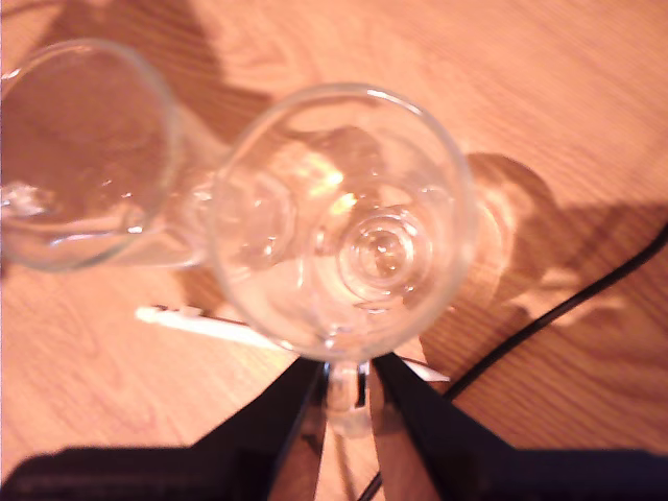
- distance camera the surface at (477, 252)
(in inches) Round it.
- 8 inches
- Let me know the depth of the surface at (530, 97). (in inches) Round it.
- 8 inches
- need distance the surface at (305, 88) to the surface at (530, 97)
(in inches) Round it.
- 4 inches
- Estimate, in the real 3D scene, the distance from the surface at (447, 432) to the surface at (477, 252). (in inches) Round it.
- 5 inches
